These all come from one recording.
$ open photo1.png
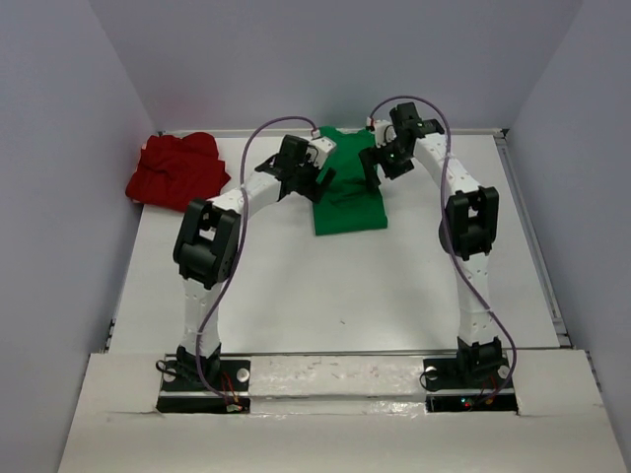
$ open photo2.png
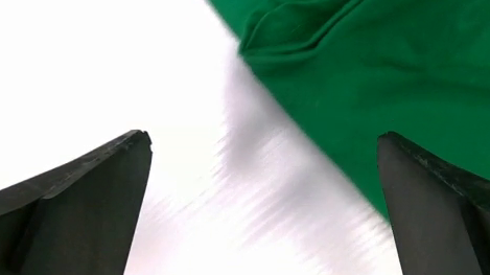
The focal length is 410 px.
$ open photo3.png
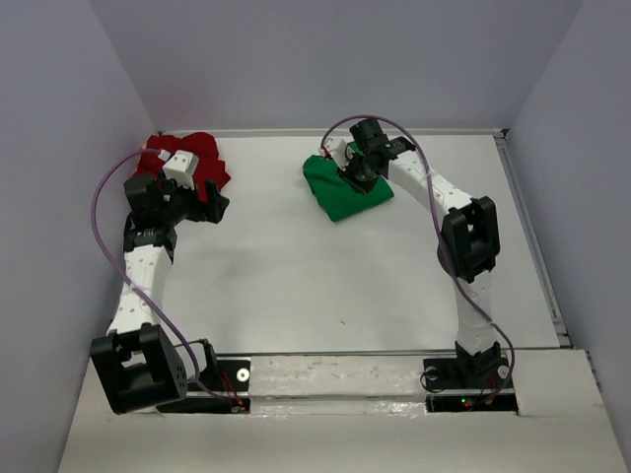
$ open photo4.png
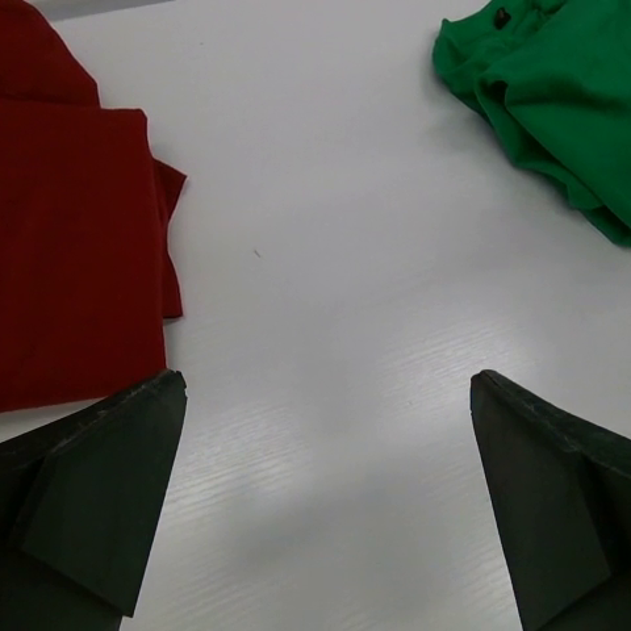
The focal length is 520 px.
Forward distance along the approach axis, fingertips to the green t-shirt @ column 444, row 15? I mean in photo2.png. 6.8 cm
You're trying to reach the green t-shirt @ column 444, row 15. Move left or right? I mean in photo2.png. right
